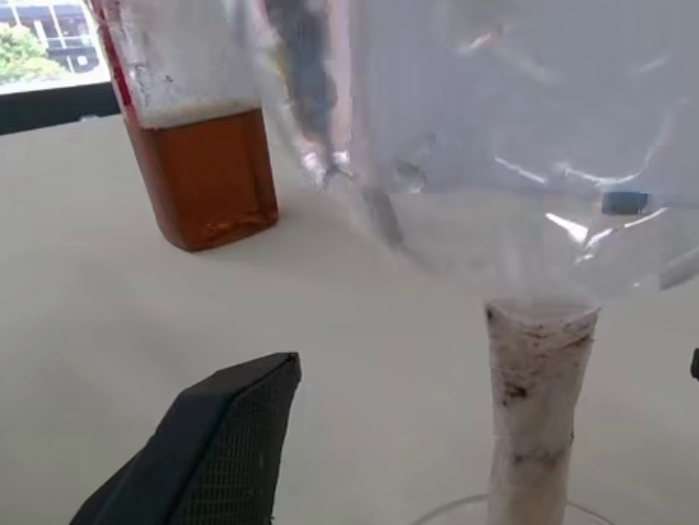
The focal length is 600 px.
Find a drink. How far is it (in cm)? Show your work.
Location: (206, 179)
Endpoints: (196, 123), (217, 246)
Size in the image = √((217 - 196)² + (246 - 123)²) = 125 px
Actual size ≈ 5.8 cm
Distance = focal length × actual size / size in the image = 600 × 5.8 / 125 = 27.8 cm
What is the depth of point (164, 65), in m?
0.259
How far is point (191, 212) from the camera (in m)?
0.282
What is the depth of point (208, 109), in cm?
27.4
